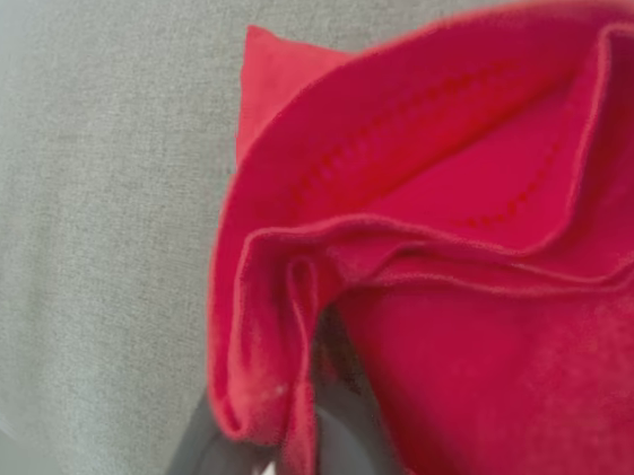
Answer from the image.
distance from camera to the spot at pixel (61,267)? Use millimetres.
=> 286 mm.
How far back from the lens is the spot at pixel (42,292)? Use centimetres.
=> That's 29.4 cm.
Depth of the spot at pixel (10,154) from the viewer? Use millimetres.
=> Maybe 363 mm.
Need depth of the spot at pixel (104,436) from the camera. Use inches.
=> Its depth is about 9.3 in.
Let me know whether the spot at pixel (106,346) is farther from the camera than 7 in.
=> yes
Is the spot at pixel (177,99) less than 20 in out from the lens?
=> yes
